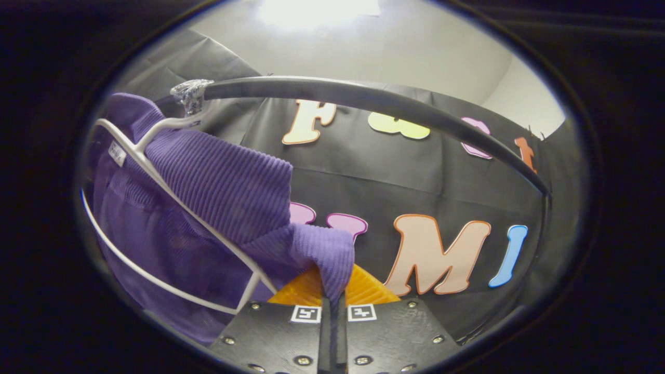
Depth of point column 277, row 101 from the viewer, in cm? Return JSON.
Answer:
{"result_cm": 79.3}
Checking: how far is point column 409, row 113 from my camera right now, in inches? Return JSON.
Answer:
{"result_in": 2.9}
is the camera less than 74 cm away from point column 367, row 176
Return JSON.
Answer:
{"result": true}
